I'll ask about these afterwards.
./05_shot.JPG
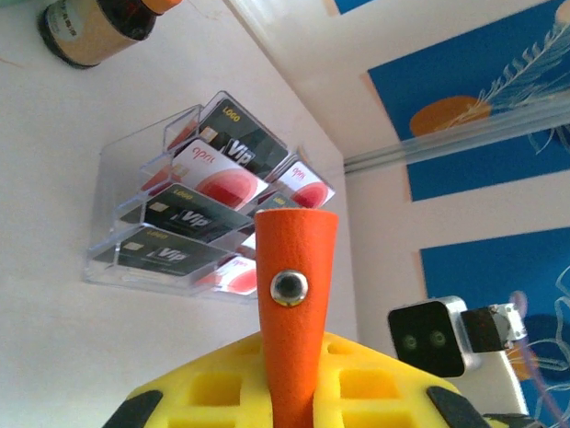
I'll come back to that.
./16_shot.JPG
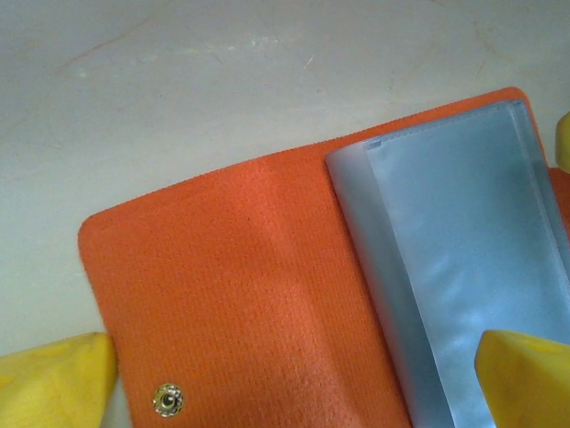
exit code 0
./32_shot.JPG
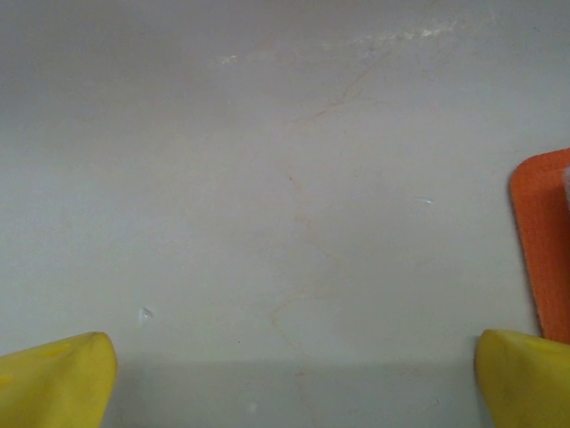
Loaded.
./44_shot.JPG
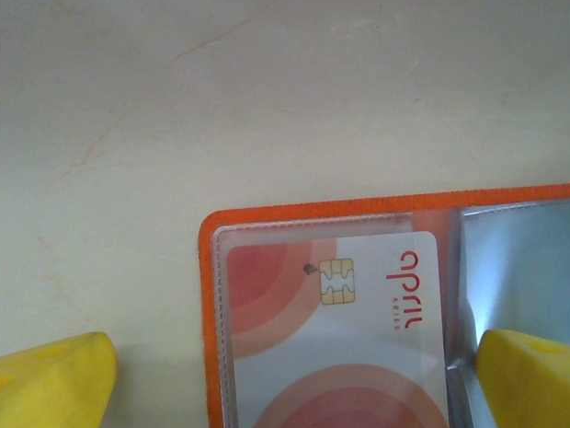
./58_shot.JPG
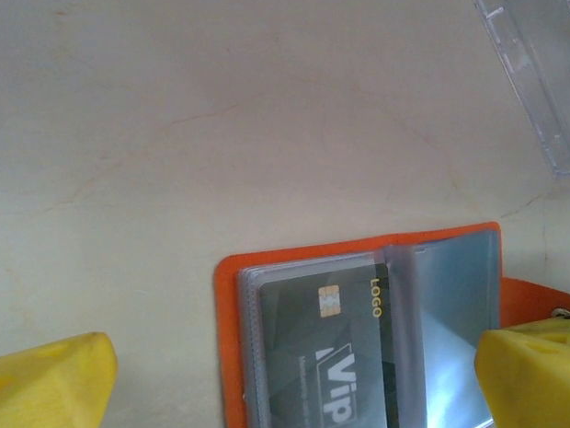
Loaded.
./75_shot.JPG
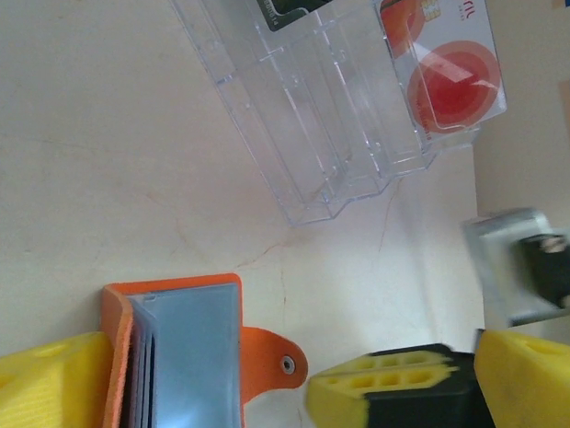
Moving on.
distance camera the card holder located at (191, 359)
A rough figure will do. 0.17 meters
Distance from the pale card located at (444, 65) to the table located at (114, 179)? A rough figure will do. 0.19 meters
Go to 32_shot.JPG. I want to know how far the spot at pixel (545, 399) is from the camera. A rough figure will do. 0.07 meters
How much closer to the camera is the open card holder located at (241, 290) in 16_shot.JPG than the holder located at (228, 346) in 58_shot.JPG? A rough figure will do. 0.03 meters
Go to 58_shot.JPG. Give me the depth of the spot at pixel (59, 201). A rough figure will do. 0.11 meters
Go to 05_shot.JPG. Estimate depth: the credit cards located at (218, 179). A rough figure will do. 0.27 meters
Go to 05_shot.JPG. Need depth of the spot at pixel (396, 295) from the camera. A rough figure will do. 0.75 meters
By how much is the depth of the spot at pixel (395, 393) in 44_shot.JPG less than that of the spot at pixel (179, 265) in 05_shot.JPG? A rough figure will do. 0.19 meters
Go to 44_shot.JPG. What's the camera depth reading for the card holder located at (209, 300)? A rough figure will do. 0.10 meters
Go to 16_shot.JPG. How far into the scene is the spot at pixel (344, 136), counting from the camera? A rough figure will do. 0.11 meters
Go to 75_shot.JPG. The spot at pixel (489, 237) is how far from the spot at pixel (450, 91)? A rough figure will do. 0.12 meters
